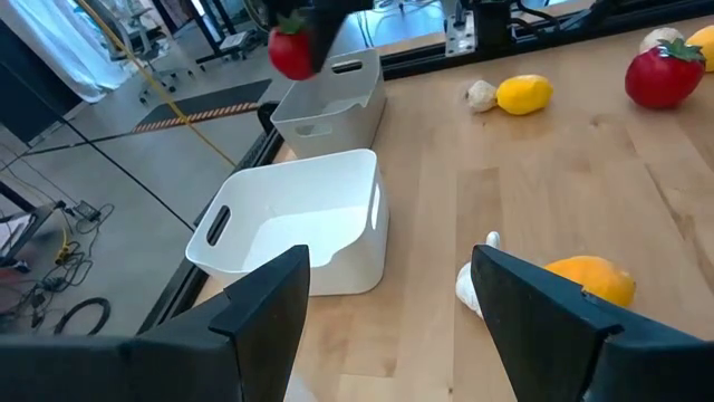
Query: Distance the end effector must still advance to come level with the tomato at (665, 72)? Use cm. Number only.
Result: 30.6
Query: Say the move that gets the fingers lined up with the tomato at (665, 72). Use cm.
Result: 31.0 right, then 5.8 up
Query: Determine the left-right offset of the yellow lemon at (524, 93) from the fingertips. Use cm.
Result: 19.8 right
Query: Would the gripper still be short of the yellow lemon at (524, 93) after advancing 20 centimeters in the direction it points? Yes or no?
Result: Yes
Query: wrist camera: gripper needs up or down to point at the yellow lemon at (524, 93)?
Result: up
